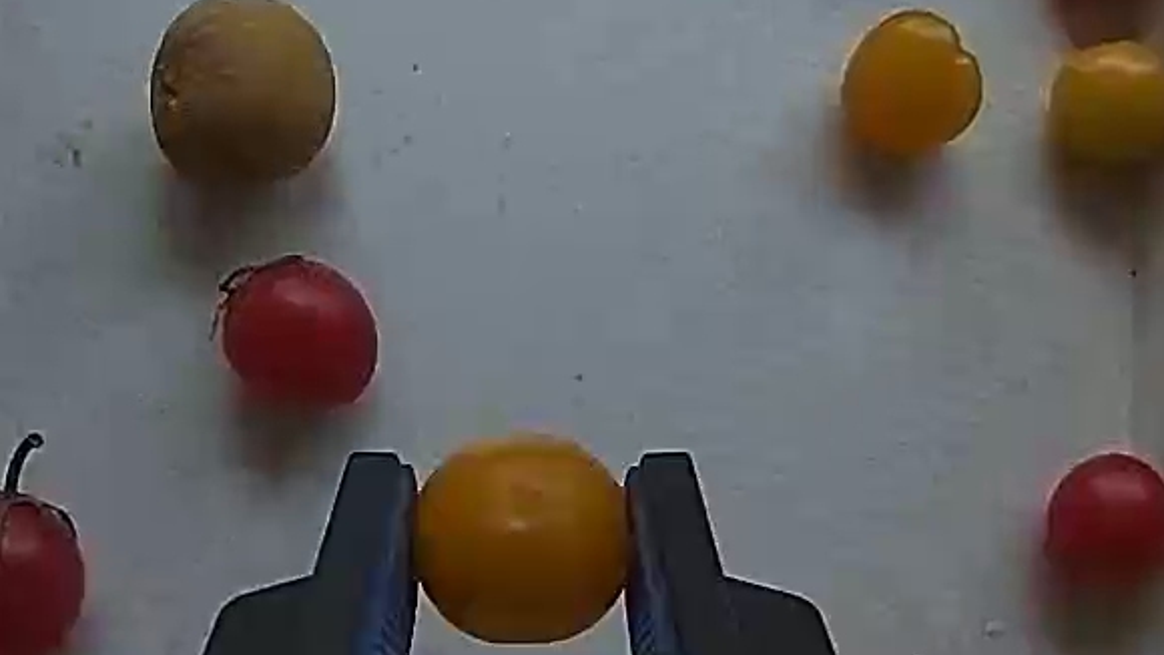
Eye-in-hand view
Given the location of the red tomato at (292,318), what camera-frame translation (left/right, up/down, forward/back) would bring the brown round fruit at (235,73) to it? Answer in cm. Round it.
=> right 1 centimetre, down 3 centimetres, back 0 centimetres
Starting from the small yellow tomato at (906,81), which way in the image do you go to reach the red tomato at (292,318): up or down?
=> down
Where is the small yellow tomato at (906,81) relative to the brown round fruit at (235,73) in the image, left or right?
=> right
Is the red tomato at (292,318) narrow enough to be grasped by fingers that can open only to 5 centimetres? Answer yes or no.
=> yes
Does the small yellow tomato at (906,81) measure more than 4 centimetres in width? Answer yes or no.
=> no
